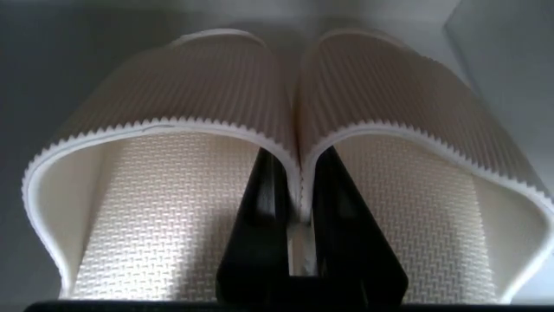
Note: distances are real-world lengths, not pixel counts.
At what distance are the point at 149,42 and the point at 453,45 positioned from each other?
25.6cm

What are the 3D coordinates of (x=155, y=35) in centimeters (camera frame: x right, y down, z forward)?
(-9.8, -9.7, 23.1)

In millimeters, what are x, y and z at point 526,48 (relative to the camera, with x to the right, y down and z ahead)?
(156, -65, 174)

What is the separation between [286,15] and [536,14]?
0.170m

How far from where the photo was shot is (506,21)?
0.188 m

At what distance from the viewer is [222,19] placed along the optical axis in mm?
243

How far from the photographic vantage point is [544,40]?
0.163 m

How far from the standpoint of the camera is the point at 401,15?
246mm

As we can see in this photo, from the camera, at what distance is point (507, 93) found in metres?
0.186

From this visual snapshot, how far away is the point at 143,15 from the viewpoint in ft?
0.777

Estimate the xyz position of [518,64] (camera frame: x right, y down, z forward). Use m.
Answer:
(0.156, -0.057, 0.179)

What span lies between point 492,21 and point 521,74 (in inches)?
1.92

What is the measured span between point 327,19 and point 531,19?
140mm

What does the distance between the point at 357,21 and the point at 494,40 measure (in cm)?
10.5

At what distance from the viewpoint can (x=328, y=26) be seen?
0.250 m

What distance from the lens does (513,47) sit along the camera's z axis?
0.599 feet

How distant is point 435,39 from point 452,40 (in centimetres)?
1.3

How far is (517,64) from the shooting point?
0.592 feet
